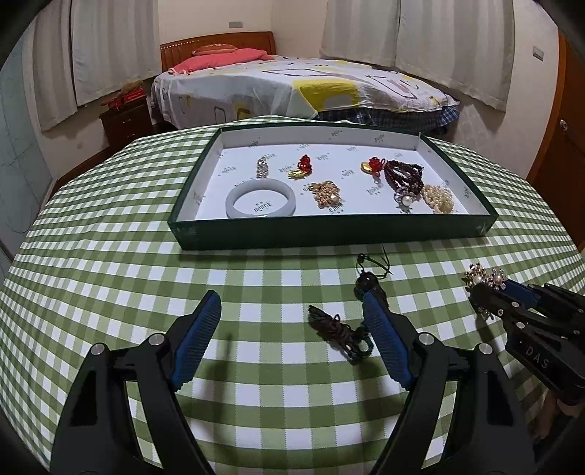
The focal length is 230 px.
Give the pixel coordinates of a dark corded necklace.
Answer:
[336, 329]

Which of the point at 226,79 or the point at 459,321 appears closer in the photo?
the point at 459,321

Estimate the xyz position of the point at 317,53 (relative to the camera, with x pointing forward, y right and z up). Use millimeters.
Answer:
(1741, 254, 1868)

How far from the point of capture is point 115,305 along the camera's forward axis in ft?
0.461

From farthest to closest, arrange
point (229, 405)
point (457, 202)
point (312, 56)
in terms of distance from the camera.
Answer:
point (312, 56) → point (457, 202) → point (229, 405)

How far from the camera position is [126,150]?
1.390 feet

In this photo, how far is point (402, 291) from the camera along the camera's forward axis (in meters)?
0.157

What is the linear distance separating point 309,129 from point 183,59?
2.303m

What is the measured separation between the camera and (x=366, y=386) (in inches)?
4.37

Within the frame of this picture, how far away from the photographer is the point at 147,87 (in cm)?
148.6

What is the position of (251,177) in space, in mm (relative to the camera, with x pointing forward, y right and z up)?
(259, -50, 70)

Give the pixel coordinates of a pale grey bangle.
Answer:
(260,202)

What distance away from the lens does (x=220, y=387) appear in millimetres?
110

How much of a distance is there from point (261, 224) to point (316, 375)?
11.0 centimetres

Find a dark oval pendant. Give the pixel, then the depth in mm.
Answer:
(364,283), 150 mm

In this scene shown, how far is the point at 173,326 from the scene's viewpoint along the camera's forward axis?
7.9cm

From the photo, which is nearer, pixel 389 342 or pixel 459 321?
pixel 389 342

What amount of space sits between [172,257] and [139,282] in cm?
3.9

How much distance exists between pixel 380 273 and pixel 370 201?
0.092m

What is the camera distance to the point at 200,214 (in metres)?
0.215
